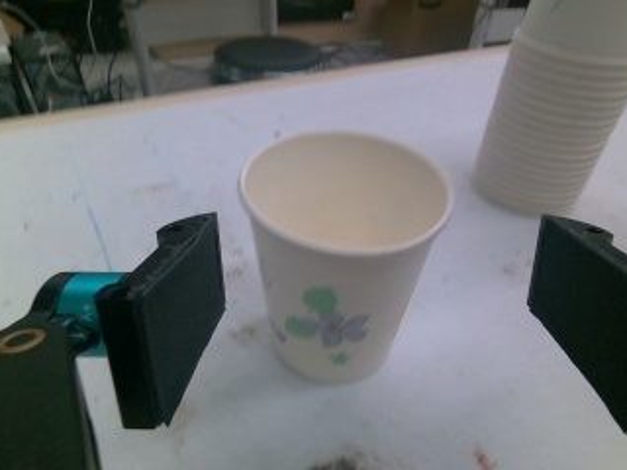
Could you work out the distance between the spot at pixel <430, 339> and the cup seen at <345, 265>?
9.2 centimetres
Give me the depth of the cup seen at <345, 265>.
12.1 centimetres
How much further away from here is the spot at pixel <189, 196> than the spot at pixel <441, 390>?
10.2 centimetres
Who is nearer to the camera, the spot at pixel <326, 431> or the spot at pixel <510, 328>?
The spot at pixel <326, 431>
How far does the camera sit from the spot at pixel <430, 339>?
19.2 centimetres
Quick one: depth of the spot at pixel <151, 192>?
27.6 centimetres
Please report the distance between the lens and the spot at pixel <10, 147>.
31.4 centimetres
